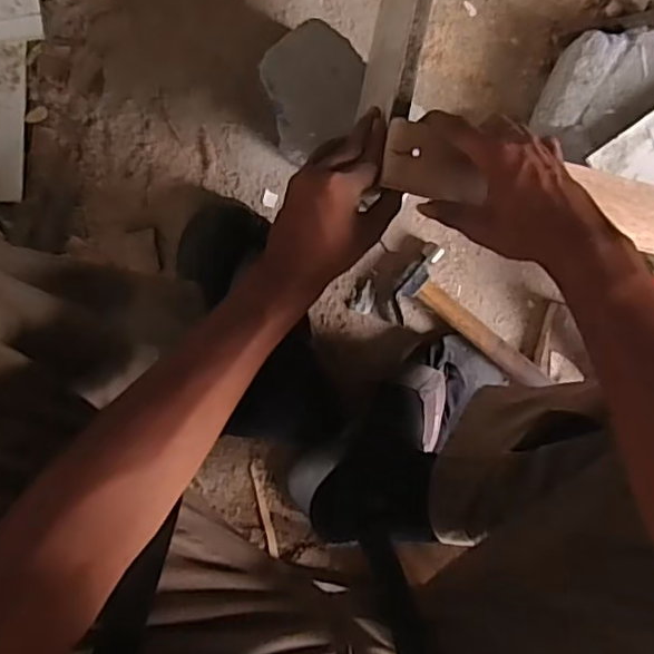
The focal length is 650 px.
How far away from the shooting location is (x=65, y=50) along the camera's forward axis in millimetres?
642

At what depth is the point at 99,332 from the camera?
481 millimetres

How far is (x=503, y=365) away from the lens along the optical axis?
723mm

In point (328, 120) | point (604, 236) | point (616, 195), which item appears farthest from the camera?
point (328, 120)

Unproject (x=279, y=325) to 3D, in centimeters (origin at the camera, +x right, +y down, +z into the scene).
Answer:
(-3.4, -0.4, 45.1)

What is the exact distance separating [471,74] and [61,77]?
1.460 ft

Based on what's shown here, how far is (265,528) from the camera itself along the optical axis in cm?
74.0

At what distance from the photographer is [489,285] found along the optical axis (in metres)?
0.747

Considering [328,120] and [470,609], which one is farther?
[328,120]

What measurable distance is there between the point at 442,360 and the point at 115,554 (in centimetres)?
43.5

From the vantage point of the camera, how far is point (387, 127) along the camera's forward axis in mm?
492

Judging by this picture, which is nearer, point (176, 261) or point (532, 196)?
point (532, 196)

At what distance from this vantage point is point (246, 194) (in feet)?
2.275

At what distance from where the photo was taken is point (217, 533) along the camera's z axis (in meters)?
0.464

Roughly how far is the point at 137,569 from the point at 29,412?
0.377 ft

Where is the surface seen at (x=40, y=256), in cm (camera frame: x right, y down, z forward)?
(-21.6, -5.5, 48.2)

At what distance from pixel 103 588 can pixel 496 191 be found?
343 millimetres

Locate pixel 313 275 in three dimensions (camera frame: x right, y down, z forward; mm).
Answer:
(-10, -39, 462)

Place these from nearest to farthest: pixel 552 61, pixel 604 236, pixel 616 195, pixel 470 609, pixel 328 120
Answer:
pixel 604 236 → pixel 470 609 → pixel 616 195 → pixel 328 120 → pixel 552 61

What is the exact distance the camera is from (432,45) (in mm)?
693

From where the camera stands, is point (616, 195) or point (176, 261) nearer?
point (616, 195)

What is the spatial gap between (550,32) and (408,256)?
30.4cm

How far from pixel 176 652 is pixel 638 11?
2.494ft
